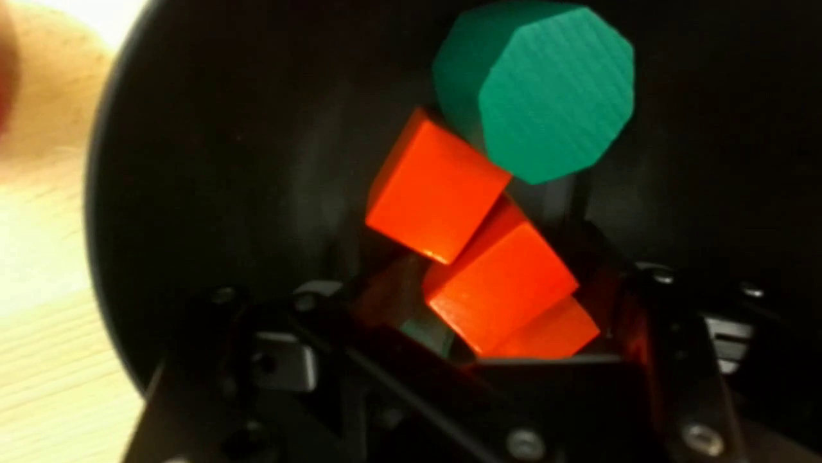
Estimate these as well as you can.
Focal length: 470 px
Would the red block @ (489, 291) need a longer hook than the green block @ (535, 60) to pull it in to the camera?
yes

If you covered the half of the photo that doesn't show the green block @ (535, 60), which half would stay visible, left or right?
right

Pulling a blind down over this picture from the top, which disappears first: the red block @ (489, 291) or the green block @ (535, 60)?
the green block

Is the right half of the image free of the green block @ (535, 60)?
no

